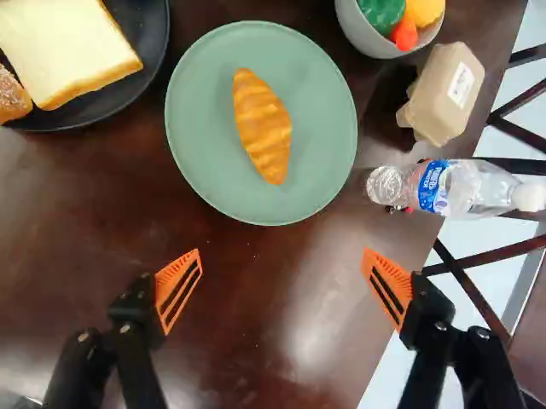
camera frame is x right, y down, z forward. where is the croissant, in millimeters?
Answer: (-21, -98, 234)
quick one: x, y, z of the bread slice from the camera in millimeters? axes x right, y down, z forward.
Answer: (-219, -171, 191)
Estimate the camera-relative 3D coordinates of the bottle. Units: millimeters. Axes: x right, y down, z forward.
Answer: (198, -25, 197)
